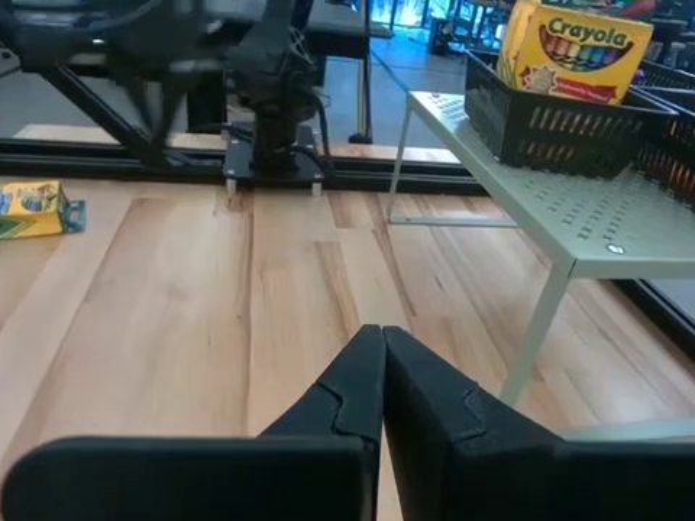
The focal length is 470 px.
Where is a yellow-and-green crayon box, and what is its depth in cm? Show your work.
Location: (571, 49)
Edges: (504, 40), (637, 67)
Size in pixels = sqrt((637 - 504)**2 + (67 - 40)**2) = 136 px
Actual size ~ 9.4 cm
Distance = focal length * actual size / size in pixels = 470 * 9.4 / 136 = 32.5 cm
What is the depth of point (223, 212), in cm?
54.0
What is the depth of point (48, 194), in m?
0.476
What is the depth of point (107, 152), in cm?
59.6
